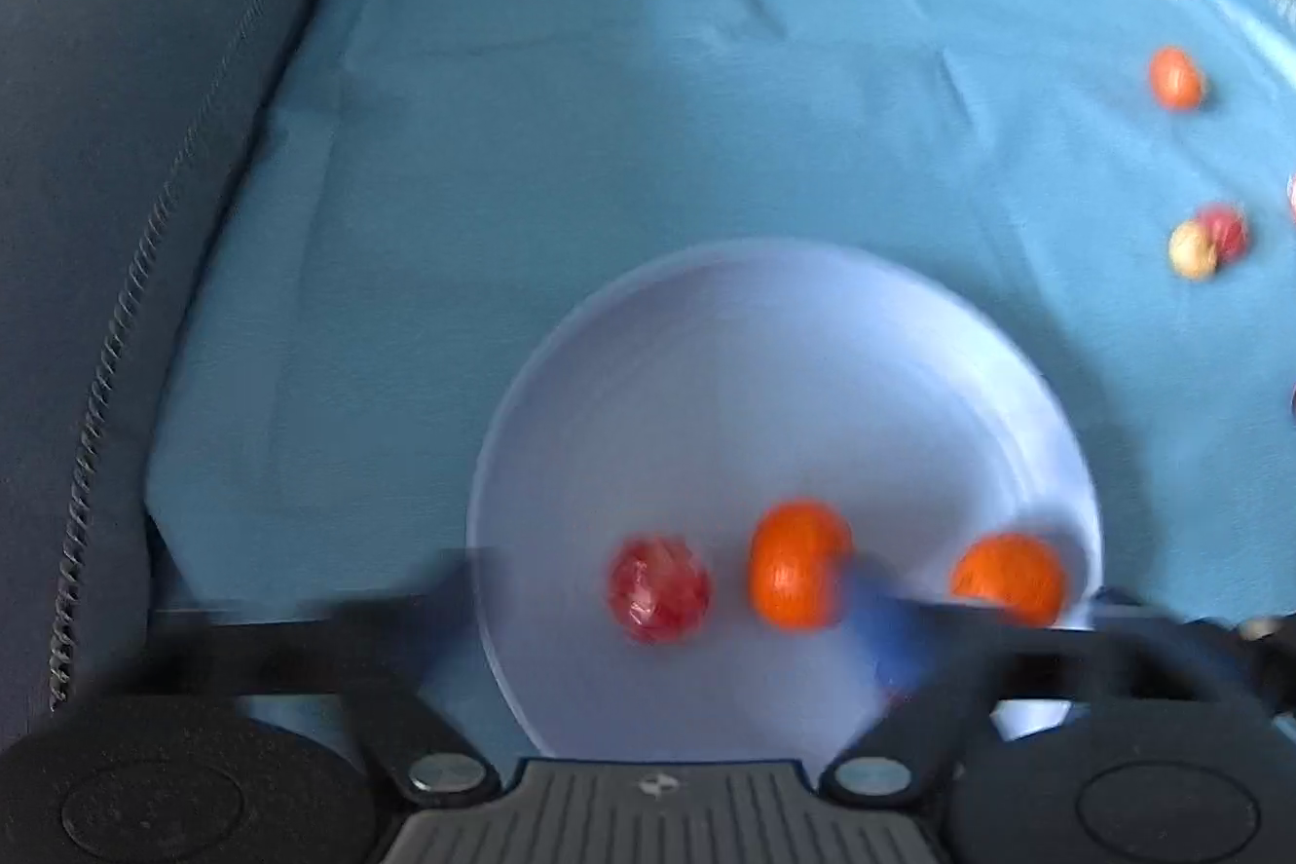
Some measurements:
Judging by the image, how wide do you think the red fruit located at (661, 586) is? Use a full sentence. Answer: A gripper closing on the red fruit located at (661, 586) needs an opening of about 2.9 cm.
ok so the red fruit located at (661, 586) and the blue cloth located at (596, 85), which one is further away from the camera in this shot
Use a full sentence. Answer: Of the two, the red fruit located at (661, 586) and the blue cloth located at (596, 85), the farther is the blue cloth.
